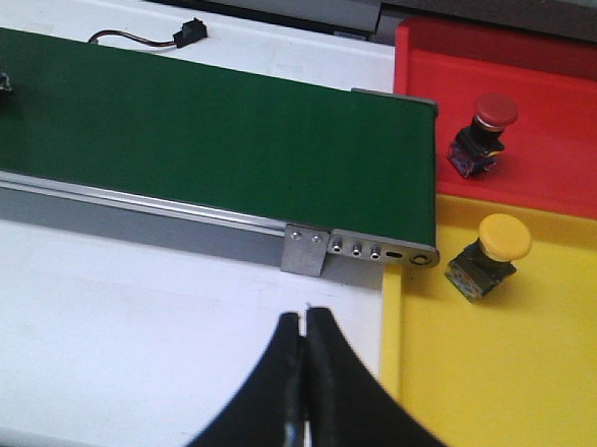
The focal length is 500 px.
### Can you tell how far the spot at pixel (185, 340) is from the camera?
Approx. 38.0cm.

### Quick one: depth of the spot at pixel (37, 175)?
Approx. 36.3cm.

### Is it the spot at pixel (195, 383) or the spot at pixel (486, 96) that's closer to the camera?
The spot at pixel (195, 383).

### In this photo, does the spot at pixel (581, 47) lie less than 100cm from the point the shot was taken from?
Yes.

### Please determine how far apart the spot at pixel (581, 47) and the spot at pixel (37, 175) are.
Approx. 56.1cm.

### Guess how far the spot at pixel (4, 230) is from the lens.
Approx. 41.7cm.

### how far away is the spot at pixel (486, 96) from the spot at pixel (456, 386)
Approx. 24.7cm.

